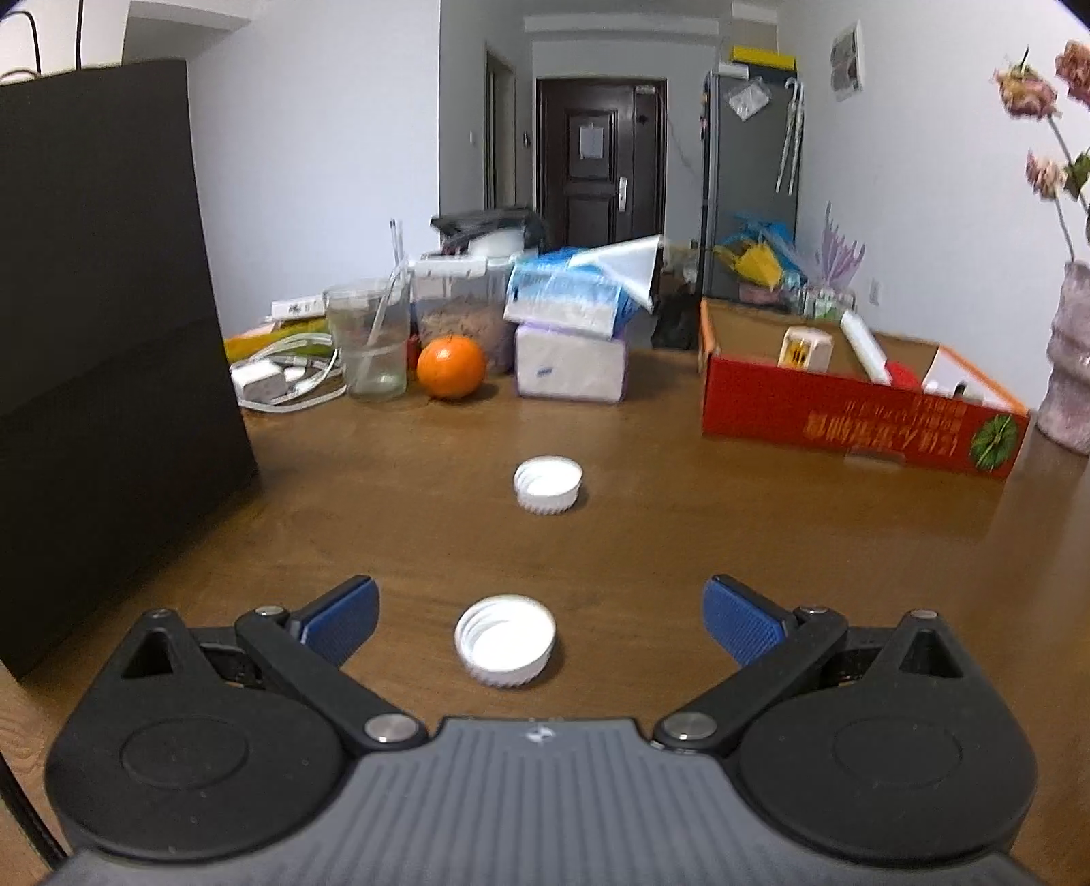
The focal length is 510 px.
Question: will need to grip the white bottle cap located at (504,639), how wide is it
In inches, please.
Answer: 1.7

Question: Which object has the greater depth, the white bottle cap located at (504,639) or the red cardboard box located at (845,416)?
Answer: red cardboard box

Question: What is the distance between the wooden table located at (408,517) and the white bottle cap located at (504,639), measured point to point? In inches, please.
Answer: 5.1

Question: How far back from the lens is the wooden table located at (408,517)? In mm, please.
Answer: 309

